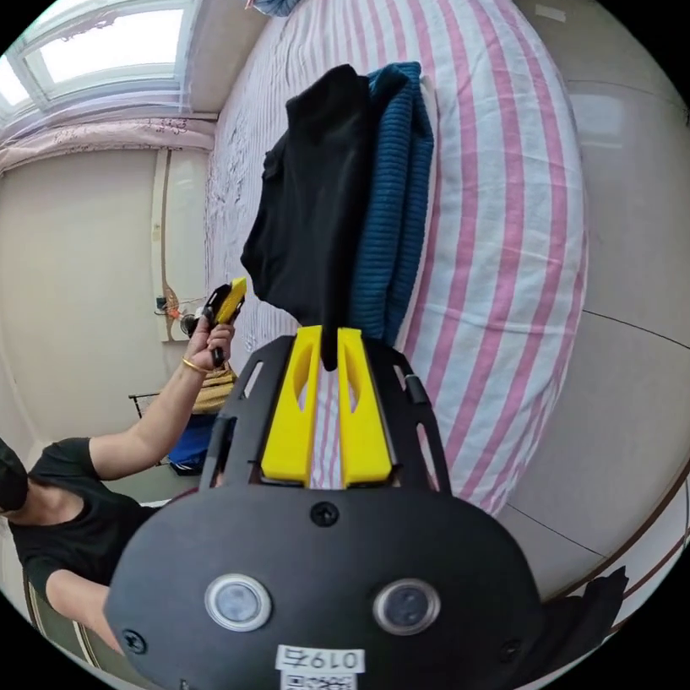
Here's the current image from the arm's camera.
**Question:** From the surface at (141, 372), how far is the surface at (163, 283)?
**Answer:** 1.22 m

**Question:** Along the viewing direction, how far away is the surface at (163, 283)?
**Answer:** 2.19 m

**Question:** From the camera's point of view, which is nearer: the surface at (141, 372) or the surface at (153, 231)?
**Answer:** the surface at (153, 231)

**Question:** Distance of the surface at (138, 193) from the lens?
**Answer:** 1.68 m

